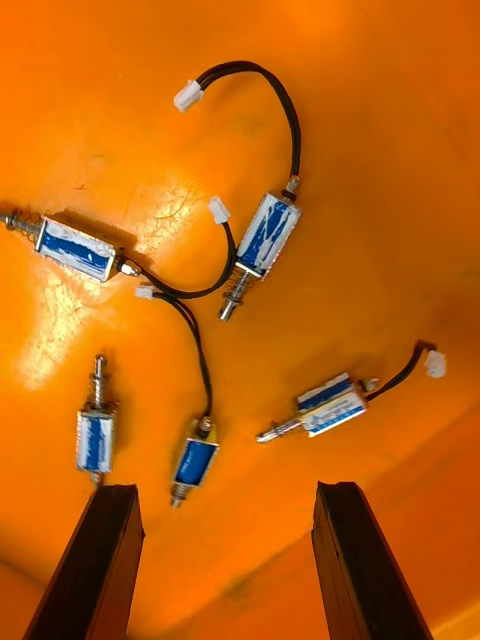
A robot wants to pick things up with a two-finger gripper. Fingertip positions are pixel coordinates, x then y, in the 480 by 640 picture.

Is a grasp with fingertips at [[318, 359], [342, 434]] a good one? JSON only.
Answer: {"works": true}

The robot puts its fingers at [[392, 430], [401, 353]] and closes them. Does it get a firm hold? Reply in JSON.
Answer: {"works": false, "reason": "slips"}

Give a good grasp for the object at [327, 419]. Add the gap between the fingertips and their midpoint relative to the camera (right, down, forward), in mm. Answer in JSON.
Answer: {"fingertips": [[324, 361], [352, 425]], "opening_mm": 38, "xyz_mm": [50, 39, 181]}

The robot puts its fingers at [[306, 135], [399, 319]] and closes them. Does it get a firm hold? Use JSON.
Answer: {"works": false, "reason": "misses"}

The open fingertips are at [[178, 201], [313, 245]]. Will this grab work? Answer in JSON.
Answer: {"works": true}

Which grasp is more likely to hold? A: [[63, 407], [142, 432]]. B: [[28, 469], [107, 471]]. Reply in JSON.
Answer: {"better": "A", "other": "misses"}

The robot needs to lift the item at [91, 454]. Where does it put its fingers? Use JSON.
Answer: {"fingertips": [[61, 402], [145, 411]]}

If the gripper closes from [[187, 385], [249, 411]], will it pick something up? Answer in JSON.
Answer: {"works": false, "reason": "misses"}

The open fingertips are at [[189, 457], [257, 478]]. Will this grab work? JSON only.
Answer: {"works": false, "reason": "finger_hits_object"}

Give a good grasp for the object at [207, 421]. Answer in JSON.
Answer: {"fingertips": [[159, 434], [235, 454]]}

